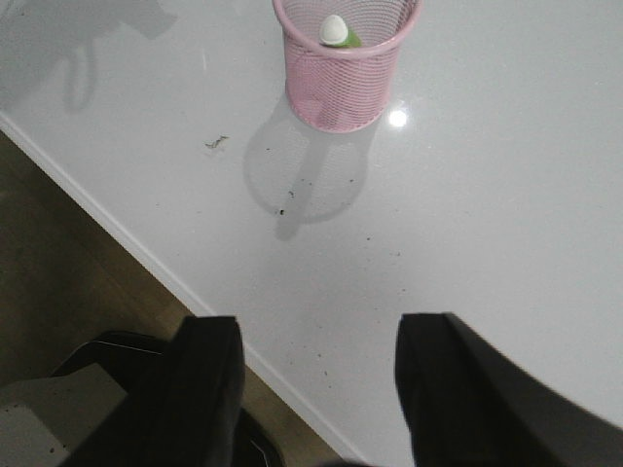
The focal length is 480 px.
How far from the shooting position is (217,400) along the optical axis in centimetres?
8.4

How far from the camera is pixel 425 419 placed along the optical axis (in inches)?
3.50

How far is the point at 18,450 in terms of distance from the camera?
0.605 meters

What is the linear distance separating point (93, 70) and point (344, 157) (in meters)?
0.213

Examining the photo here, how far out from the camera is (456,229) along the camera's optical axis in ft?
1.133

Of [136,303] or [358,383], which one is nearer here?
[358,383]

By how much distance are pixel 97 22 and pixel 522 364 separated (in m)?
0.416

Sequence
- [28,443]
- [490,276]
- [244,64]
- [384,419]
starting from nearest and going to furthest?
[384,419]
[490,276]
[244,64]
[28,443]

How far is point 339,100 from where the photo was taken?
327 millimetres

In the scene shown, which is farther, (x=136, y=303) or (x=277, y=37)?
(x=136, y=303)

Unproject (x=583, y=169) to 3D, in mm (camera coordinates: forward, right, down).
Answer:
(361, 205, -39)

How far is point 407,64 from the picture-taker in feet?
1.282

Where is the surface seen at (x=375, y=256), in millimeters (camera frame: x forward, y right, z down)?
(339, 47, 24)

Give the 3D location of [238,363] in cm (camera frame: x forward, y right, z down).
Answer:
(10.7, -1.5, 3.1)

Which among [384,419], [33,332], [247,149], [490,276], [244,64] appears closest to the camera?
[384,419]

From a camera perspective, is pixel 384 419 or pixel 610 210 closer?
pixel 384 419

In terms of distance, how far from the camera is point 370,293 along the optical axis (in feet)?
1.083

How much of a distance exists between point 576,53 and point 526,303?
21.5cm

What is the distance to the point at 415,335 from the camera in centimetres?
10.3

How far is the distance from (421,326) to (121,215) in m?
0.291

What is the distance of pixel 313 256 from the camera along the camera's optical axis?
33.8 cm

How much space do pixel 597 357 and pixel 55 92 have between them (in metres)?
0.437

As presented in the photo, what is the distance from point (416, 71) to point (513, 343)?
21.9 centimetres
